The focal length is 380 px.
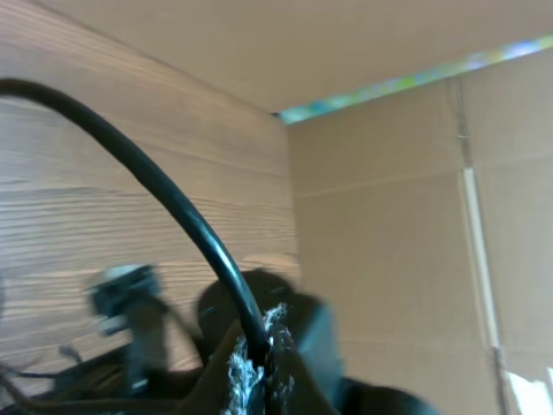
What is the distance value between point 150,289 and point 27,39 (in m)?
0.441

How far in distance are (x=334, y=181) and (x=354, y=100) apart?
0.215 metres

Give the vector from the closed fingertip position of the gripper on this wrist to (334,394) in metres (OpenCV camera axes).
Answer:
(0.036, 0.070, 0.112)

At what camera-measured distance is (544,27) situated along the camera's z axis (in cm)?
72.2

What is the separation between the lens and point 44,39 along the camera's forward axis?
1.679 ft

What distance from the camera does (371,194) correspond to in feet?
3.129

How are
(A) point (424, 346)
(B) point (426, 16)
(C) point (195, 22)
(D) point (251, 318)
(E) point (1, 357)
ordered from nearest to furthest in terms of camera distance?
(D) point (251, 318)
(E) point (1, 357)
(C) point (195, 22)
(B) point (426, 16)
(A) point (424, 346)

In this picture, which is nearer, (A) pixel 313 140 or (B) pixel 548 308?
(B) pixel 548 308

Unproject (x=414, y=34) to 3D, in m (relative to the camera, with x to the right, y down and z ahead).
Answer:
(0.255, -0.322, 0.700)

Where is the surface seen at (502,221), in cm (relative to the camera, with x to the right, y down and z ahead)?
(47.6, 3.0, 80.1)

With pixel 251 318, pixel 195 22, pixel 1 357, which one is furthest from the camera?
pixel 195 22

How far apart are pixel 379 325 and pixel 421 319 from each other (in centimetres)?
9.9

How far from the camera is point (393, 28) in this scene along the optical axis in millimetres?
675

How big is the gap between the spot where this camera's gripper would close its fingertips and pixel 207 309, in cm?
10.4

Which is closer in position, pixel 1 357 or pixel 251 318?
pixel 251 318

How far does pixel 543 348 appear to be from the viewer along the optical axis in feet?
2.456

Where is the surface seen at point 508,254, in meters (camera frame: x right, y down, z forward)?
(0.483, 0.097, 0.791)

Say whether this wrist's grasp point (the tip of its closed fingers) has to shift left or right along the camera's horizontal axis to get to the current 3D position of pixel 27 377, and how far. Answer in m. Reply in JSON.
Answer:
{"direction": "left", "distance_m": 0.294}

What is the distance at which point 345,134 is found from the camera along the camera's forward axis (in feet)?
3.292

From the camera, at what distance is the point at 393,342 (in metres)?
0.896

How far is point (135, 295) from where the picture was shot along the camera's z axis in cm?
24.8

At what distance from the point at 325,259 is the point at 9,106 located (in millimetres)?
762

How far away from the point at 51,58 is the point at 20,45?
0.041 meters

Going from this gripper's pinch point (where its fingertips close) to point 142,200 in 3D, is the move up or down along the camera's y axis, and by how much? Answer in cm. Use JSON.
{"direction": "up", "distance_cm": 4.6}

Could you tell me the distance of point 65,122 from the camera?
0.520 metres

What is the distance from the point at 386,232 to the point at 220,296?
785mm
